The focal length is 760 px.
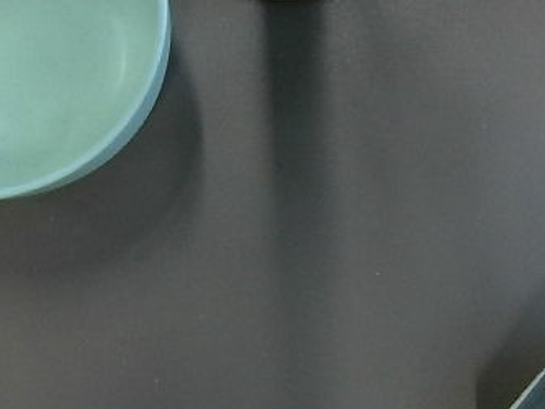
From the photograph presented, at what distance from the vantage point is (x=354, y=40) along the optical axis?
0.330 metres

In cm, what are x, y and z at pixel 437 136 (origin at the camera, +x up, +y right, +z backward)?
(2.9, 7.0, -31.8)

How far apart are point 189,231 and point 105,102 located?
0.064 meters

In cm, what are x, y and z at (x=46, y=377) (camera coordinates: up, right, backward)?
(-7.3, -9.4, -32.6)

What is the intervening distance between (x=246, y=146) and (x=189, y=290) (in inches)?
2.59

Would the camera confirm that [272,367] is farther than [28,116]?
No

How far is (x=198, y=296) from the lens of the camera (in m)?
0.322

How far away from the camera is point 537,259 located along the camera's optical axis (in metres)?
0.305

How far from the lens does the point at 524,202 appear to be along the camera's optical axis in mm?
309

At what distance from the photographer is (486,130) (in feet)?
1.036

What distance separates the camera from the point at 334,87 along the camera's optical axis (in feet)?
1.075

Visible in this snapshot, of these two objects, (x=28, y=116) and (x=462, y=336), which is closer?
(x=462, y=336)

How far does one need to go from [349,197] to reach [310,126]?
1.37 inches

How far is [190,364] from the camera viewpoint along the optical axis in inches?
12.55

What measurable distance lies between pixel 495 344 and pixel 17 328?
201 mm

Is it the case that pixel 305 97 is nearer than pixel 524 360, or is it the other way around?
pixel 524 360

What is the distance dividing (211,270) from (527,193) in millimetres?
137

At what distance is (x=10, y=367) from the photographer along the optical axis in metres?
0.329

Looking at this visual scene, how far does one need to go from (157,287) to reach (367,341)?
0.091 metres

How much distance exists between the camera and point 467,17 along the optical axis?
324 millimetres

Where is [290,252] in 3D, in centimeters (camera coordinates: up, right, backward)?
(-2.0, 0.8, -32.0)
